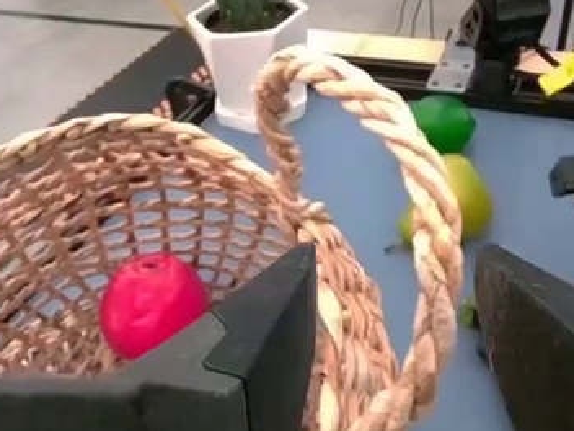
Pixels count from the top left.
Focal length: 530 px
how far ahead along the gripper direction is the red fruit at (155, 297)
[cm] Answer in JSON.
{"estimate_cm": 23.1}
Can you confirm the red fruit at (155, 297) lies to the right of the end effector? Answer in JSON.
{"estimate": false}
